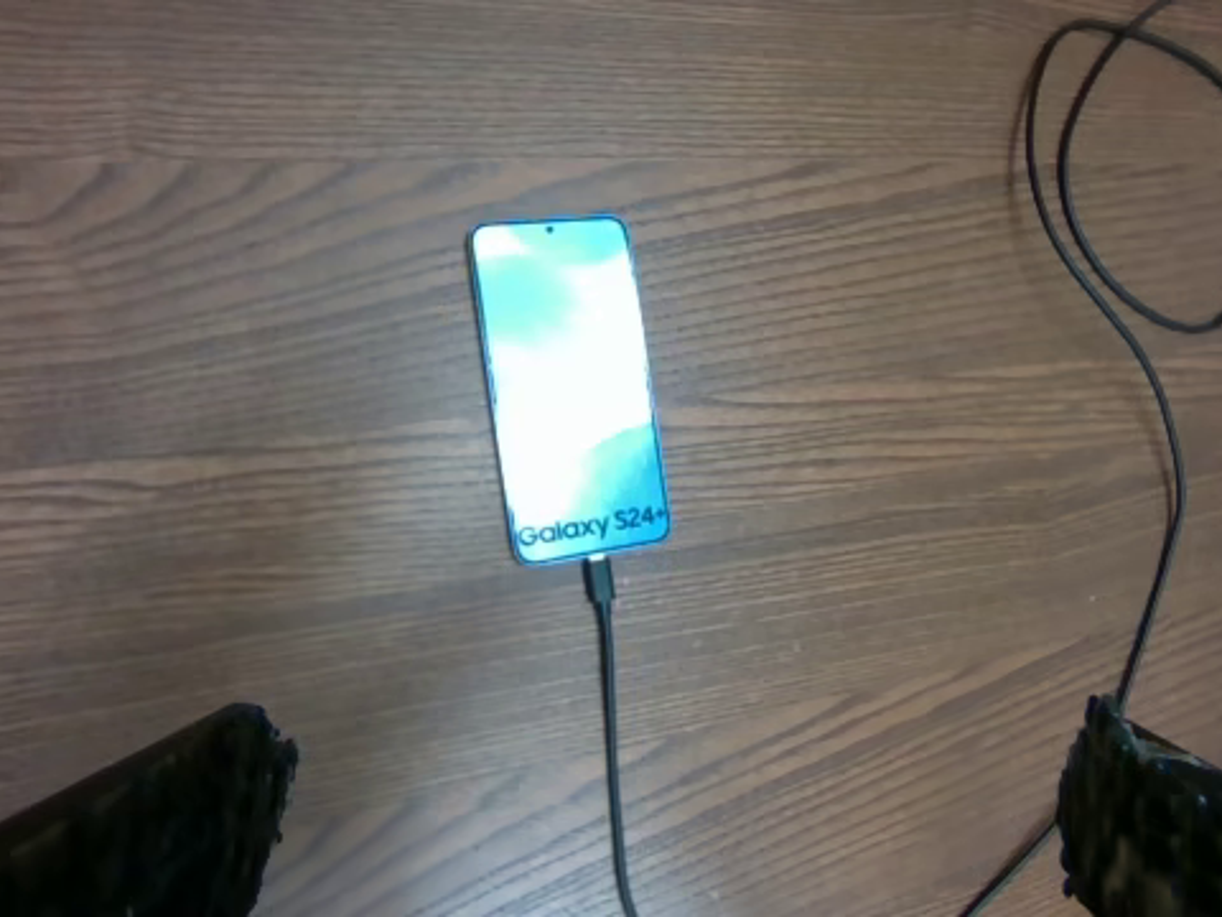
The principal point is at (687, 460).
Relative to the camera, what is the 3D location of the phone? Give three values in m along the axes x right, y down, z forward. (-0.059, -0.088, 0.385)
